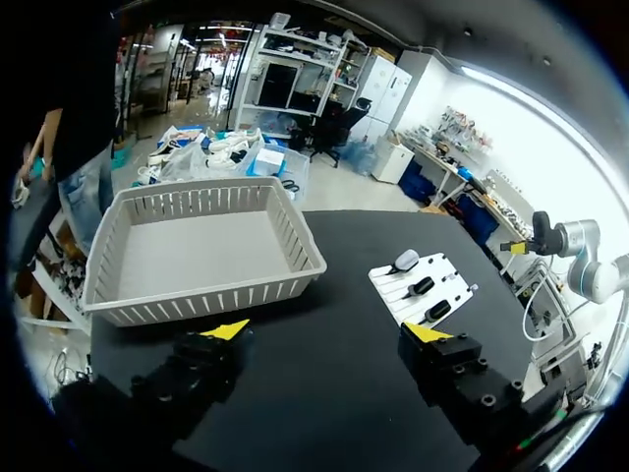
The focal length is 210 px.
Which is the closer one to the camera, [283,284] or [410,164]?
[283,284]

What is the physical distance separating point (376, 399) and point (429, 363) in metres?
0.23

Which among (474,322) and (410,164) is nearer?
(474,322)

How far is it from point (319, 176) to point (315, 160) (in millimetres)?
499

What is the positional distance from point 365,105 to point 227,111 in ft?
7.75

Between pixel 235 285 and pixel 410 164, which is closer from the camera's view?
pixel 235 285

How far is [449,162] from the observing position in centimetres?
276.9

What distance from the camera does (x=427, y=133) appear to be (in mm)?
2921

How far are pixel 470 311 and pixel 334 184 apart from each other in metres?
2.19

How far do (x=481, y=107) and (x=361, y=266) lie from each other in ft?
12.40

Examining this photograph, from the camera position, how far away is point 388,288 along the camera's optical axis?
379mm

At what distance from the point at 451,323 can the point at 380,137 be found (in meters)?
2.92

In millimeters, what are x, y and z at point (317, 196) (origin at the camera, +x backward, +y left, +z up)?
(-2077, 116, 525)

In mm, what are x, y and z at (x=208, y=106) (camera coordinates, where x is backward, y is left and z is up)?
(-3220, 2668, 3120)

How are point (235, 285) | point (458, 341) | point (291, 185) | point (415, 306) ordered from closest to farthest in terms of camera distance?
point (458, 341) → point (235, 285) → point (415, 306) → point (291, 185)

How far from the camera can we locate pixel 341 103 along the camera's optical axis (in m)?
2.63

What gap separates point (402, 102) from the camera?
2.83 m

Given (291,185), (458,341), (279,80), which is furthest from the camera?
(279,80)

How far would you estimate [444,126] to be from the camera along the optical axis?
2.81 meters

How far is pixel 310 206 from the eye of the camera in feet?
6.24

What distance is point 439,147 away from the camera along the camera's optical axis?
2911 millimetres

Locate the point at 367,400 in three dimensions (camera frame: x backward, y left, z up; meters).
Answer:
(-0.225, -0.052, -0.211)

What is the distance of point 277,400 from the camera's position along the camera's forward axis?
196mm
